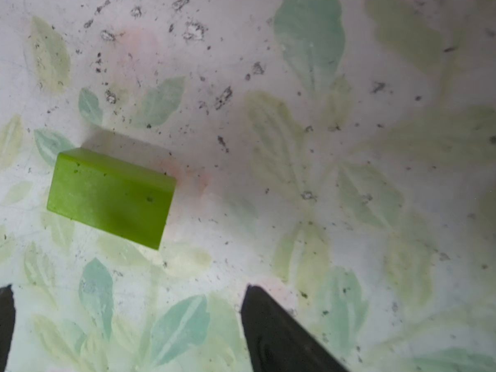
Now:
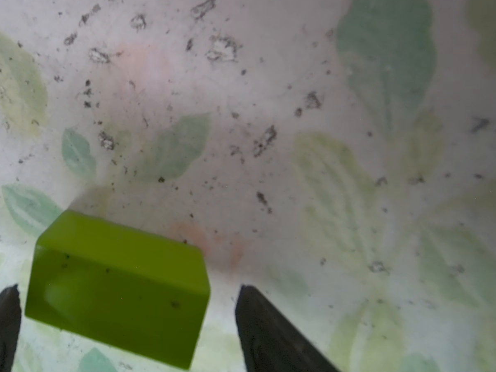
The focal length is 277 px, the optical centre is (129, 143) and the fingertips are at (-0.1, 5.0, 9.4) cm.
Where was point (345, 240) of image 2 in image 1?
[283, 174]
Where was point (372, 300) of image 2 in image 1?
[305, 222]
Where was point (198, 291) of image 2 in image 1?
[165, 190]
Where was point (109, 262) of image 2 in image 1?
[106, 170]
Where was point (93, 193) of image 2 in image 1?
[99, 136]
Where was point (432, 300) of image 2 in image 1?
[349, 223]
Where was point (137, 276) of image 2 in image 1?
[124, 180]
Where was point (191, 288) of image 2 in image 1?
[161, 188]
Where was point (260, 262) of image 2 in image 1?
[220, 191]
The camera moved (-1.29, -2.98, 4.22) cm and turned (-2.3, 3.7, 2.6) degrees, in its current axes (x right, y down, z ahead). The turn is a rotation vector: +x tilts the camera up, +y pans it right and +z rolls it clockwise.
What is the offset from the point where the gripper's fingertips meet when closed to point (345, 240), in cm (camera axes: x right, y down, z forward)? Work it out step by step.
In image 1: (283, 174)
Lens distortion: small
With the camera's turn undone = (283, 174) rotated by (2.3, -3.7, -2.6) degrees = (261, 156)
Parallax in x = 261 - 345 = -84 px
Pixels from centre = 261 - 129 = 132 px
Depth = (focal length * move right - pixels from centre * move ahead) / parallax = (277 * (-1.29) - 132 * 4.22) / (-84) = (-357.33 - 557.04) / (-84) = -914.37 / (-84) = 10.9 cm
Right of the camera ≈ 8.5 cm
Down from the camera ≈ 3.5 cm
Offset = (right, down, depth) - fingertips = (8.5, 3.5, 10.9) - (-0.1, 5.0, 9.4) = (8.6, -1.5, 1.5) cm
Between the fingers? no
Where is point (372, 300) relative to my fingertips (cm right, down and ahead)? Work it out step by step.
In image 1: (305, 222)
Lens distortion: small
With the camera's turn undone = (305, 222) rotated by (2.3, -3.7, -2.6) degrees = (282, 200)
Parallax in y = 200 - 300 = -100 px
Pixels from centre = 200 - 143 = 57 px
Depth = (focal length * move down - pixels from centre * move ahead) / parallax = (277 * (-2.98) - 57 * 4.22) / (-100) = (-825.46 - 240.54) / (-100) = -1066 / (-100) = 10.7 cm
Right of the camera ≈ 9.5 cm
Down from the camera ≈ 5.6 cm
Offset = (right, down, depth) - fingertips = (9.5, 5.6, 10.7) - (-0.1, 5.0, 9.4) = (9.6, 0.6, 1.3) cm
Between the fingers? no
